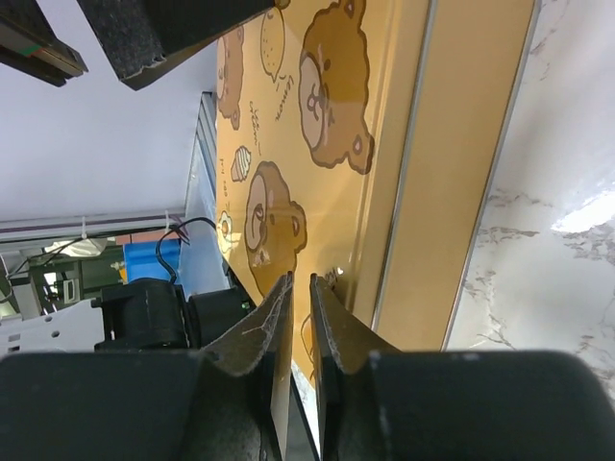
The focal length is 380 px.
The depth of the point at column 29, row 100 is 46.0 centimetres.
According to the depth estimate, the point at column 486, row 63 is 12.2 centimetres from the camera.
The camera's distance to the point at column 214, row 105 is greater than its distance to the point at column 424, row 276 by 37.4 centimetres.
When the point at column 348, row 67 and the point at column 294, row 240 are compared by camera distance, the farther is the point at column 294, row 240.
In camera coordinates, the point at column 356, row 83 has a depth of 12.1 centimetres.
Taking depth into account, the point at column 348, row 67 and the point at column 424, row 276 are 8.3 centimetres apart.
